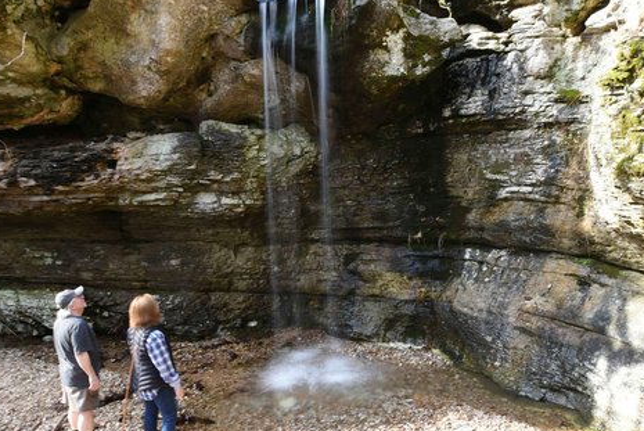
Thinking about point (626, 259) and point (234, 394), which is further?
point (234, 394)

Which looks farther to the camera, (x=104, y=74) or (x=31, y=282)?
(x=31, y=282)

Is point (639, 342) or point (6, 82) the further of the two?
point (6, 82)

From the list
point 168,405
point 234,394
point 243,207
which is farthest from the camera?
point 243,207

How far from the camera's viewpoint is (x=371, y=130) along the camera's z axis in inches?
363

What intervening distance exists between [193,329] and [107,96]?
457 cm

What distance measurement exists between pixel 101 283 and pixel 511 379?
7867 mm

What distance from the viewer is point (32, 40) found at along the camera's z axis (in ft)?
27.3

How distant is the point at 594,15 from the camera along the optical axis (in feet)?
22.2

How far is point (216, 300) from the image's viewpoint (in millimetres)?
10310

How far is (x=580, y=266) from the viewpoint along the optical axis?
6721 millimetres

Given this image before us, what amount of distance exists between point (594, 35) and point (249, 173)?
584 cm

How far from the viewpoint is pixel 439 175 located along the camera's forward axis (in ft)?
28.9

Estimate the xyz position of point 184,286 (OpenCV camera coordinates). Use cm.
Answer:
(-262, 140, 1021)

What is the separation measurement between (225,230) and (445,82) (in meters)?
4.84

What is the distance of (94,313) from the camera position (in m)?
10.5

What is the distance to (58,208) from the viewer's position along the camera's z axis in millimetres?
9394

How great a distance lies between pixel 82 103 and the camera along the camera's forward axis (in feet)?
30.7

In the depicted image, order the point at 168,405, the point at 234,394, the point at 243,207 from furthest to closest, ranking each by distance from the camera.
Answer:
the point at 243,207
the point at 234,394
the point at 168,405

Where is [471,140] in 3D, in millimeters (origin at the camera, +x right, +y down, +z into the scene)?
(2545, -1254, 8210)

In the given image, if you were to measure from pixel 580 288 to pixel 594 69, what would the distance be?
9.90 ft

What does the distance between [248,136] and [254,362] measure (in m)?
3.95

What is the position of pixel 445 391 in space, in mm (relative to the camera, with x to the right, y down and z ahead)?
(1875, 2649, 7269)
